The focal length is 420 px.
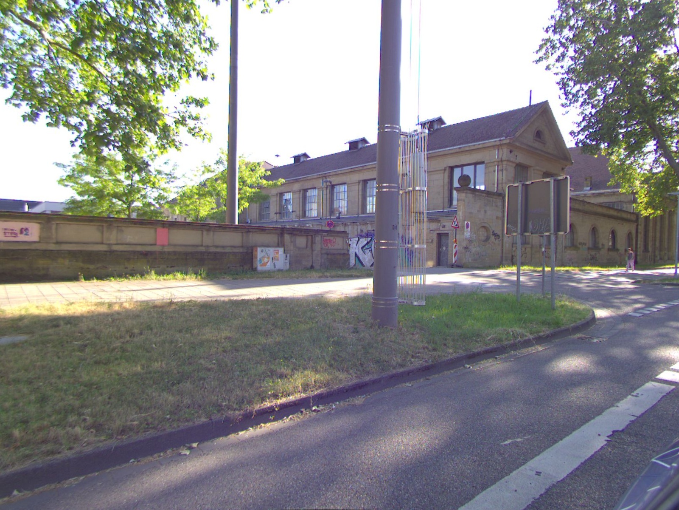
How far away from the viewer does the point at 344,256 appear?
720 inches

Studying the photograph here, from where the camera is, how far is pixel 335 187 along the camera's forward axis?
4672 centimetres

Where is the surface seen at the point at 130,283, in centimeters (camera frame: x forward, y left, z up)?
(1077, 542, -71)

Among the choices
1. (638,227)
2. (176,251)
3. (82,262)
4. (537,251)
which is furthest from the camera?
(638,227)

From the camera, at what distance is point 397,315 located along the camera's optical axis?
7051 millimetres

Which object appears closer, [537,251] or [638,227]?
[537,251]

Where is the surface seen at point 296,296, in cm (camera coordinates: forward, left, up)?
(944, 98, -89)

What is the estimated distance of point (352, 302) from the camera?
9075 mm

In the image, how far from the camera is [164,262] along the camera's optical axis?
13166mm

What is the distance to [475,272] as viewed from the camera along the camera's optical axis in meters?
18.3

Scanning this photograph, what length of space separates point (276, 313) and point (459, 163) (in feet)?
83.2

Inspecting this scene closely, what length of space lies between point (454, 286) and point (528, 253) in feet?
61.1

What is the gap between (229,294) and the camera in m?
9.68

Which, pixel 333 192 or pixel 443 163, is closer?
pixel 443 163

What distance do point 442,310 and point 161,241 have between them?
9110 millimetres

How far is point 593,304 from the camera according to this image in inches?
393

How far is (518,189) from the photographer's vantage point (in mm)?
10382

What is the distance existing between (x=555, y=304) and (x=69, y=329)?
30.4ft

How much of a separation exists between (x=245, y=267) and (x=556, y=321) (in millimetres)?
10196

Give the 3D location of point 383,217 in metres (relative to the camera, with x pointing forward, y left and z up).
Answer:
(7.00, -0.72, 0.60)

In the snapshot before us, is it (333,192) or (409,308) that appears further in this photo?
(333,192)

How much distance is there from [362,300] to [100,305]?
501cm

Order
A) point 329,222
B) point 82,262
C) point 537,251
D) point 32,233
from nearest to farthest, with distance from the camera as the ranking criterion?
point 32,233 → point 82,262 → point 537,251 → point 329,222
